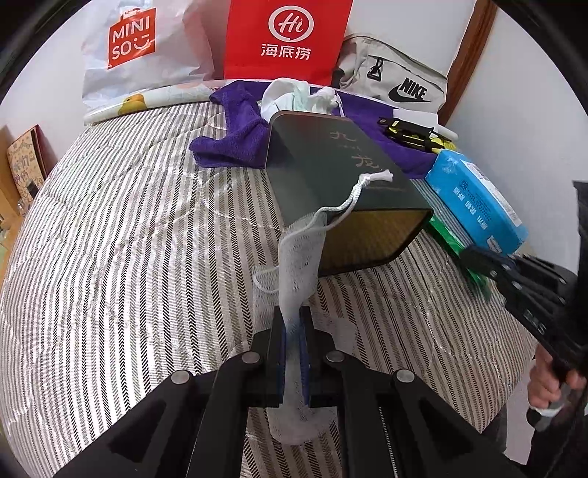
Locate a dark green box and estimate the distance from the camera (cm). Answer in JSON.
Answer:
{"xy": [342, 176], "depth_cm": 11.1}

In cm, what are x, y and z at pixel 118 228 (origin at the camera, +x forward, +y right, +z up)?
(14.1, -13.6, 2.1)

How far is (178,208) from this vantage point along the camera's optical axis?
0.160 metres

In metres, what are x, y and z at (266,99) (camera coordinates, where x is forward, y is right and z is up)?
(0.208, -0.027, 0.174)

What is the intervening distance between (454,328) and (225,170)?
246 millimetres

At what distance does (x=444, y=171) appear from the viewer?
226 millimetres

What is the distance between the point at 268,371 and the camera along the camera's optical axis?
7.0 cm

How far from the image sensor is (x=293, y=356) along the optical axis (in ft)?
0.368

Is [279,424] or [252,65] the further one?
[252,65]

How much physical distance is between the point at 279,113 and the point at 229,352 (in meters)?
0.173

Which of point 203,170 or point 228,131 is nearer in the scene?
point 203,170

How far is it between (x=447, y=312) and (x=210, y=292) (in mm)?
182

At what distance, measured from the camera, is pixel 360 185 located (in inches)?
3.87

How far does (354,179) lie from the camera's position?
11.1 centimetres

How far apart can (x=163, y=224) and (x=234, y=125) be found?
13.8 centimetres

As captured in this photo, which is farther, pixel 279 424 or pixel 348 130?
pixel 348 130

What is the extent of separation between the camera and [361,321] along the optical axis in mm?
136

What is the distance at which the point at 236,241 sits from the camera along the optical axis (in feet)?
0.502

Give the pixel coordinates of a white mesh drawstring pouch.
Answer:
(299, 254)
